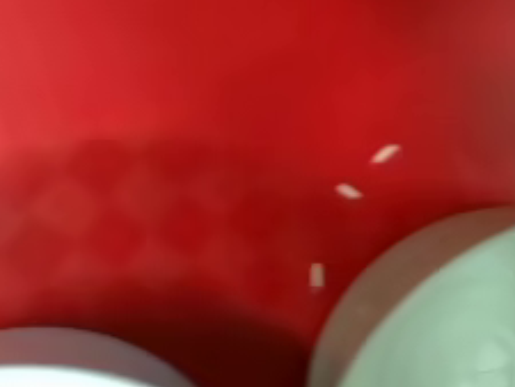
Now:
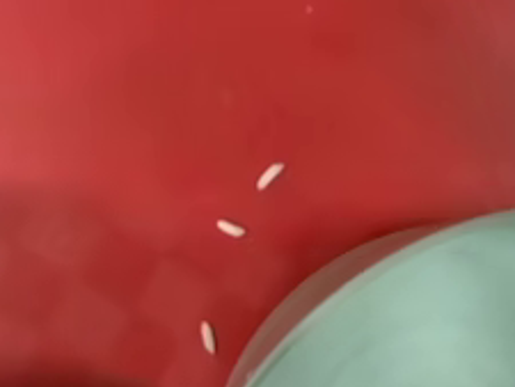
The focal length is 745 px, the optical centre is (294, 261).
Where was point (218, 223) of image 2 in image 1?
[339, 186]
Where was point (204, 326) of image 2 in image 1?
[316, 267]
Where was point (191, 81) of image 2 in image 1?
[337, 72]
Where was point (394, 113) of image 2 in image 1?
[486, 116]
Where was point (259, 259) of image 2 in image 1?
[366, 218]
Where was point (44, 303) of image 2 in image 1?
[196, 236]
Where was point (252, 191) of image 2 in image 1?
[370, 164]
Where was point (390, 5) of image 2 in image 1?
[497, 31]
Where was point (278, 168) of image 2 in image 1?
[393, 148]
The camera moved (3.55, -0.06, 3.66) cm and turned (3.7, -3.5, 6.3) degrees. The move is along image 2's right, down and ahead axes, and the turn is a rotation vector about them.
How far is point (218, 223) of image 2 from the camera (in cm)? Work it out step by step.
Match in image 1: (339, 186)
Lens distortion: small
Corrected for the turn = (339, 186) rotated by (-3.7, 3.5, -6.3) degrees = (379, 227)
Disparity in x = 379 - 218 = 161 px
Pixels from centre = 379 - 294 = 85 px
Depth = (focal length * move right - pixels from centre * move ahead) / disparity = (745 * 3.55 - 85 * 3.66) / 161 = (2644.75 - 311.1) / 161 = 2333.65 / 161 = 14.5 cm
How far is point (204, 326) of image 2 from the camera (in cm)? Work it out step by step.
Match in image 1: (316, 267)
Lens distortion: small
Corrected for the turn = (316, 267) rotated by (-3.7, 3.5, -6.3) degrees = (365, 310)
Disparity in x = 365 - 204 = 161 px
Pixels from centre = 365 - 294 = 71 px
Depth = (focal length * move right - pixels from centre * move ahead) / disparity = (745 * 3.55 - 71 * 3.66) / 161 = (2644.75 - 259.86) / 161 = 2384.89 / 161 = 14.8 cm
